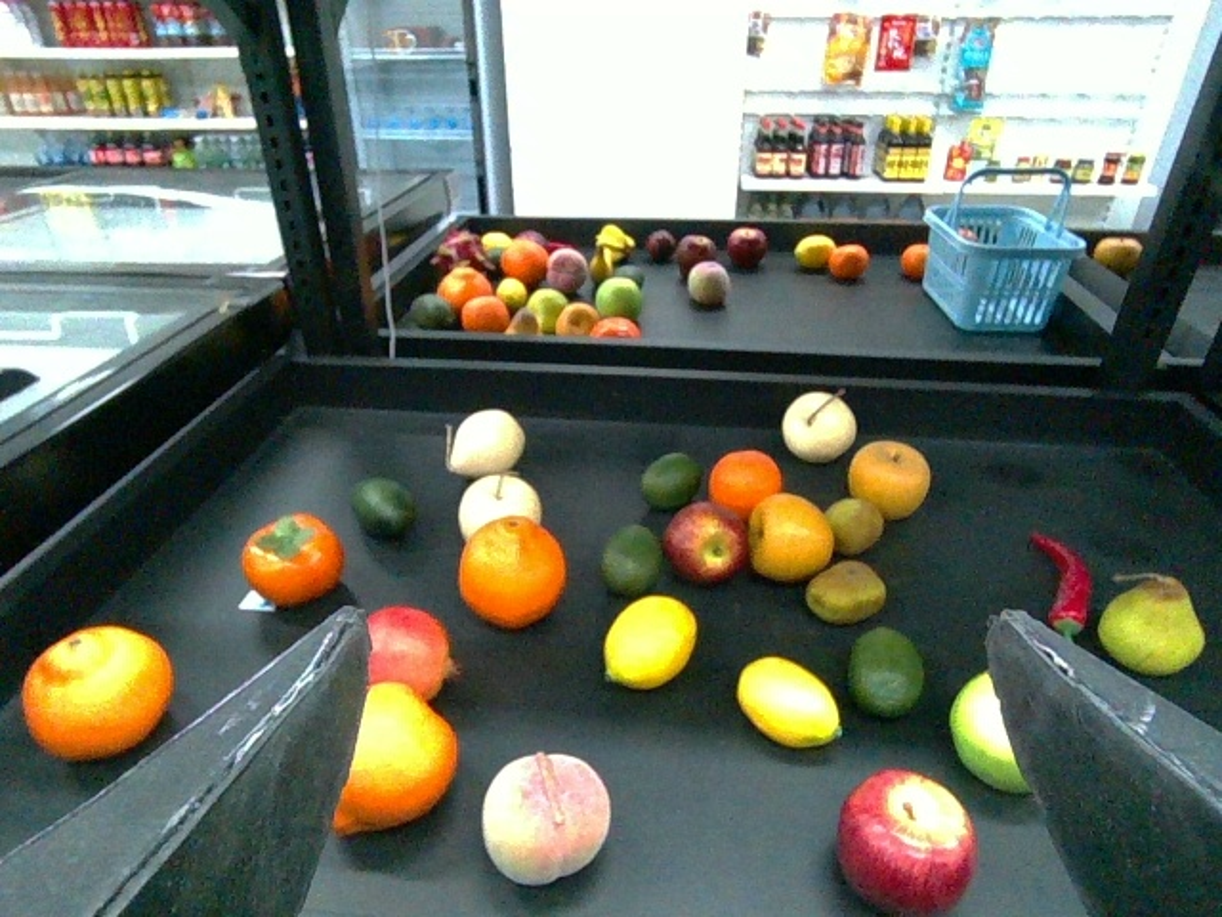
Input: Could you tell me the width of the lemon? In meters, please. Tell me briefly.
Output: The lemon: about 0.083m.
Input: Find the true width of the dark green avocado. In meters, please. Tell me briefly.
Output: The dark green avocado: about 0.059m.
Input: What would you say the width of the rounder yellow fruit is? In meters, please. Tell me briefly.
Output: That'd be about 0.073m.
Input: I want to know how far the rounder yellow fruit is from the camera. In meters, please. Tell me briefly.
Output: Roughly 0.614m from the viewpoint.
Input: Work out whether the shelf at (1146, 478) or the dark green avocado is the more distant one. Tell me briefly.
Output: The shelf is more distant.
